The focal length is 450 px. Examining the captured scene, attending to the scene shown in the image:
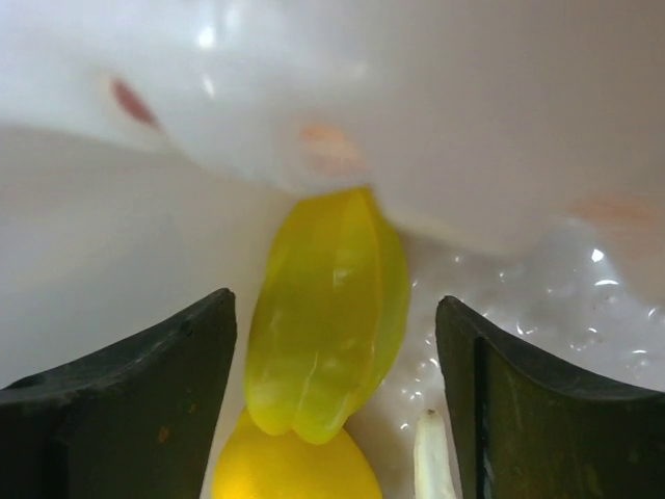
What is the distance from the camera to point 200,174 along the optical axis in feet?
0.69

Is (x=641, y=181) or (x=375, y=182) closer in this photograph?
(x=641, y=181)

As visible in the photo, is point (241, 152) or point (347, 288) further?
point (241, 152)

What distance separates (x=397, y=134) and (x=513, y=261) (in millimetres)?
63

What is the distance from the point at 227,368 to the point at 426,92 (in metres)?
0.12

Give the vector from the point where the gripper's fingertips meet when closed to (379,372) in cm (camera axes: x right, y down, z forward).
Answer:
(1.5, 2.5, 0.3)

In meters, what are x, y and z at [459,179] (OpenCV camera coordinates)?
(0.046, -0.025, 0.159)

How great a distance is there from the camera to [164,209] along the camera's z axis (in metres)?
0.23

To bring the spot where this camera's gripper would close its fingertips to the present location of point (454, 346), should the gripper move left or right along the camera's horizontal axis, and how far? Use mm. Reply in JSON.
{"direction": "right", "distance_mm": 31}

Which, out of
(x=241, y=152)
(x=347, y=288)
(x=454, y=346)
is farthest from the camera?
(x=241, y=152)

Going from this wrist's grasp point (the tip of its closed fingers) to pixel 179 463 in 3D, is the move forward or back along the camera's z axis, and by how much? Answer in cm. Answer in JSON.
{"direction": "back", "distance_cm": 4.8}

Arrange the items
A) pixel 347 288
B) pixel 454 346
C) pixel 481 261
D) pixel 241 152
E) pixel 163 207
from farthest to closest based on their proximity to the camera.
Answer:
1. pixel 163 207
2. pixel 241 152
3. pixel 481 261
4. pixel 347 288
5. pixel 454 346

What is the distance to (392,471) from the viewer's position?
0.21 metres

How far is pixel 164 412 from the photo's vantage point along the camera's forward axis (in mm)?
94

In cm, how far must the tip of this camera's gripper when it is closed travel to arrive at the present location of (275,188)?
6.7

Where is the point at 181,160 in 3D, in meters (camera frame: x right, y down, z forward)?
(-0.071, -0.042, 0.213)

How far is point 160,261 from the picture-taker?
23.9 cm

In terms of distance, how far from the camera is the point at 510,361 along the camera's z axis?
8.5cm

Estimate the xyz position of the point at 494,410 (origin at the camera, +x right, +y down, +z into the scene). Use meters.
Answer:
(0.030, 0.030, 0.082)

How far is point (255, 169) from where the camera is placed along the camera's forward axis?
0.642ft

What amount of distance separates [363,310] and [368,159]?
0.200 feet

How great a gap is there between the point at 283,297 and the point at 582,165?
0.350 feet

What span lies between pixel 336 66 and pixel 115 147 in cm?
12.7

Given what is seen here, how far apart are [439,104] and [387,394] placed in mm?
125

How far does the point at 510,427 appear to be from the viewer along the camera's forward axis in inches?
2.89

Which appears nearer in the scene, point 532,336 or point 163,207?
point 532,336

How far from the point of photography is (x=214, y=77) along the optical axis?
191 millimetres
